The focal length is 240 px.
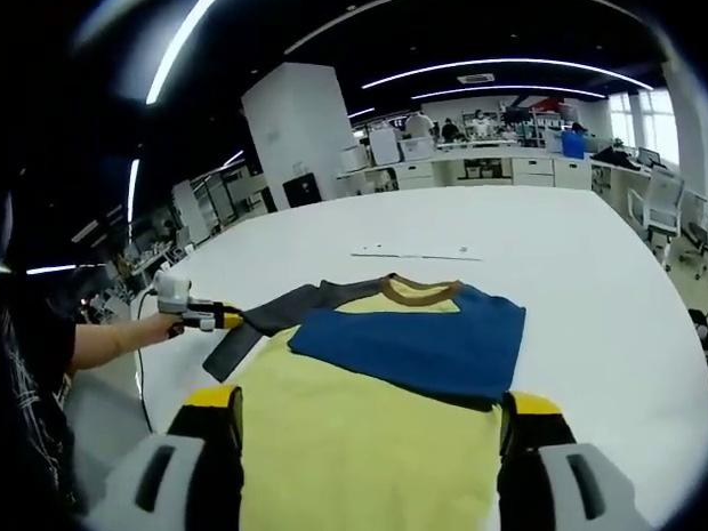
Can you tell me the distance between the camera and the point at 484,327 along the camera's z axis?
260 millimetres

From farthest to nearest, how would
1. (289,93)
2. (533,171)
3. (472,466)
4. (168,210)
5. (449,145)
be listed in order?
(168,210), (449,145), (289,93), (533,171), (472,466)

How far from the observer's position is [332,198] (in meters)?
2.890

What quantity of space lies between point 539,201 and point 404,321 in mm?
643

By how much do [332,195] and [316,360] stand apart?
2.780 meters

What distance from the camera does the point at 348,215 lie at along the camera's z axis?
92.5cm

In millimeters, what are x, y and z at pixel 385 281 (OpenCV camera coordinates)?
(55, 28, 418)

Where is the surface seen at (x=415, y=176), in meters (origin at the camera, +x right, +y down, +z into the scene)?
(0.572, -0.858, 2.138)

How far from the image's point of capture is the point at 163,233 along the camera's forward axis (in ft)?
13.966

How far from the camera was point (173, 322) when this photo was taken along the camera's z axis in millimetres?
336

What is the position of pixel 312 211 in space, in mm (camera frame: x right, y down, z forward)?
(-217, -280, 1220)

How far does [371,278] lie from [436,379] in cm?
25.9

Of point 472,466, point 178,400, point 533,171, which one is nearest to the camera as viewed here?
point 472,466

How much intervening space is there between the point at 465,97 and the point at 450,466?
6853 millimetres

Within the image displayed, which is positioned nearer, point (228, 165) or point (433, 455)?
point (433, 455)

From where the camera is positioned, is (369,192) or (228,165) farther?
(228,165)

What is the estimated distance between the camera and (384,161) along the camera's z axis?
2248mm

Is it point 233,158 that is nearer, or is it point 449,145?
point 449,145

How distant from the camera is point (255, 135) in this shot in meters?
2.800

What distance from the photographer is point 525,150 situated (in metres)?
1.923

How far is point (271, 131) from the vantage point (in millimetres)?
2661

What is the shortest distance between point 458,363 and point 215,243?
1578mm

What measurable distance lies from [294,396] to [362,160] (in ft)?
8.465
